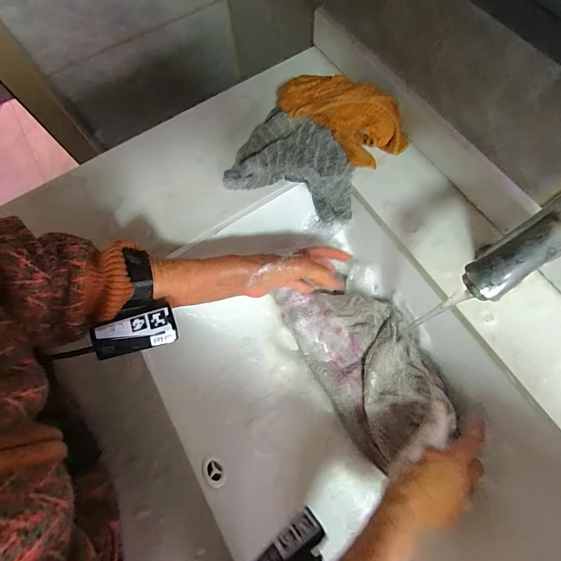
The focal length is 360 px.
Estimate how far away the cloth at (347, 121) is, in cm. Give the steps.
Edges: (299, 76), (401, 153)
Real size ≈ 15.2 cm
Size in pixels = √((401 − 299)² + (153 − 76)²) = 128 px
Depth = focal length × real size / size in pixels = 360 × 15.2 / 128 = 42.8 cm
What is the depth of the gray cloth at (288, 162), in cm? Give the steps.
Edges: (226, 170), (351, 217)
Real size ≈ 17.6 cm
Size in pixels = √((351 − 226)² + (217 − 170)²) = 134 px
Depth = focal length × real size / size in pixels = 360 × 17.6 / 134 = 47.3 cm
